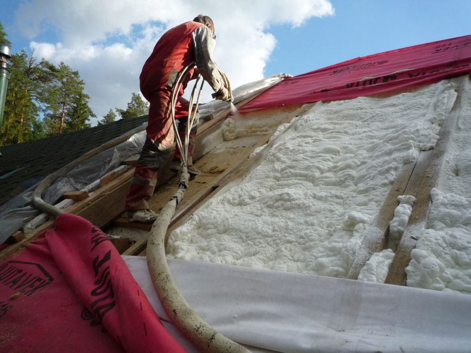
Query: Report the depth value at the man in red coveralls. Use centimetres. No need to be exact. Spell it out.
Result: Three hundred twenty-eight centimetres.
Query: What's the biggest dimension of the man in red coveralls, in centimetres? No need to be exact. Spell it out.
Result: One hundred ninety-one centimetres.
